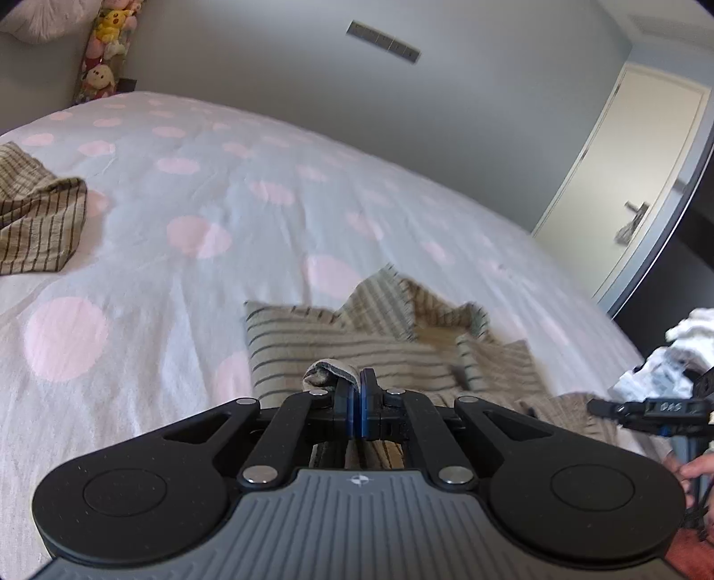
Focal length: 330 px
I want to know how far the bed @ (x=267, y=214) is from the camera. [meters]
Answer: Depth: 0.284 m.
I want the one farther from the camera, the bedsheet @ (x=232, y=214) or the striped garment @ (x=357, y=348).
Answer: It would be the bedsheet.
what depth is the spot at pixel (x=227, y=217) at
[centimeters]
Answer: Maybe 25.5 cm.
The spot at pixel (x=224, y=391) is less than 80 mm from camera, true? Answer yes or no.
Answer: No
